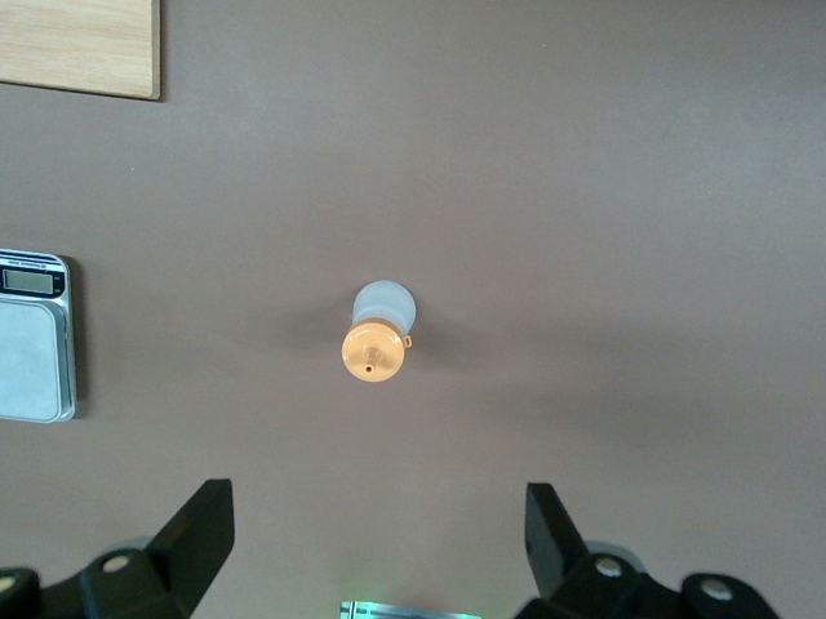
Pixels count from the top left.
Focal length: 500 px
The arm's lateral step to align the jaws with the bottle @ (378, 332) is 0.7 inches left.
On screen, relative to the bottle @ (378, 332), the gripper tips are lower.
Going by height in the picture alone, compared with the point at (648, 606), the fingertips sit higher.
